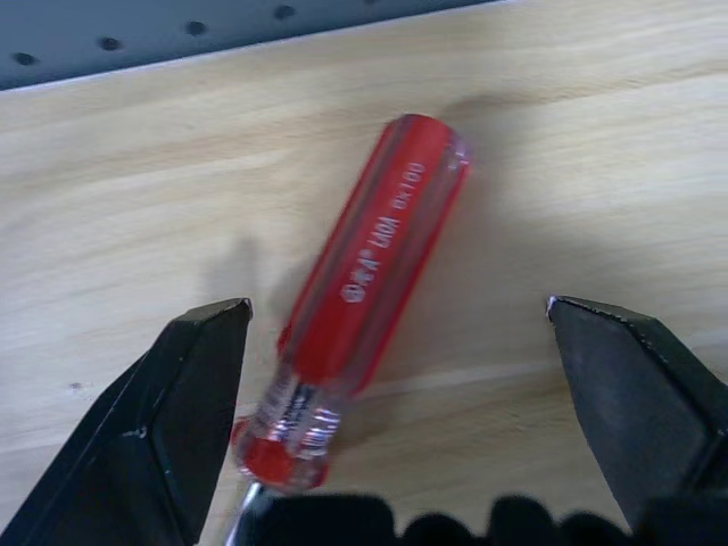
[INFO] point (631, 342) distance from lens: 7 centimeters.
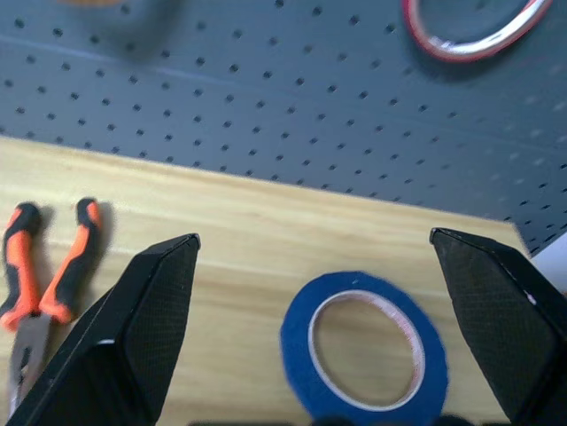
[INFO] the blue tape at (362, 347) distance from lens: 24 centimeters.
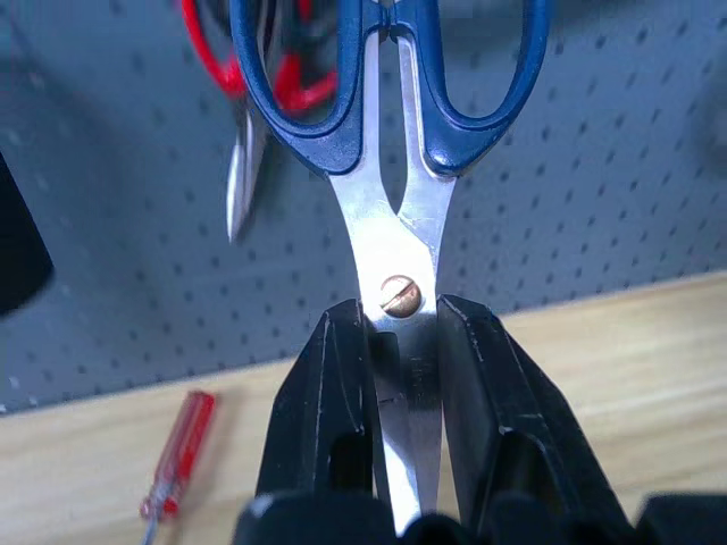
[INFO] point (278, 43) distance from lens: 21 centimeters.
